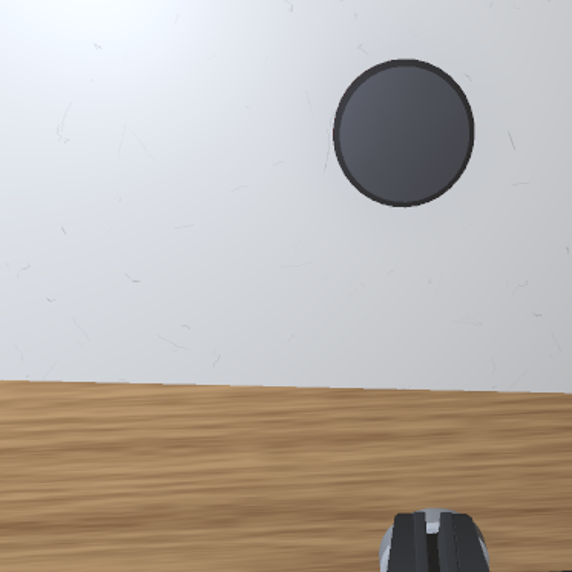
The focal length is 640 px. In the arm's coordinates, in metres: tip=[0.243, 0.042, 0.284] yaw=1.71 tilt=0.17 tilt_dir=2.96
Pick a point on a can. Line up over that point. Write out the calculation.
Can: pixel (404, 132)
Going straight down, the gripper lands at: (370, 211)
Error right in the picture ≈ 0.018 m
Error up in the picture ≈ 0.054 m
Picture right, in the arm's axes = (cos(yaw), sin(yaw)) = (cos(1.71), sin(1.71)) = (-0.139, 0.990)
Picture up, in the arm's axes = (-sin(yaw), cos(yaw)) = (-0.990, -0.139)
Move = error right × picture right + error up × picture up = 0.018 × (-0.139, 0.990) + 0.054 × (-0.990, -0.139) = (-0.056, 0.010) m
New position = tip + move = (0.243, 0.042) + (-0.056, 0.010) = (0.187, 0.052) m
Distance to move = √((-0.056)² + 0.010²) = 0.057 m
Lined up to begin with (within 0.02 m)? 0.057 ≥ 0.02, so no
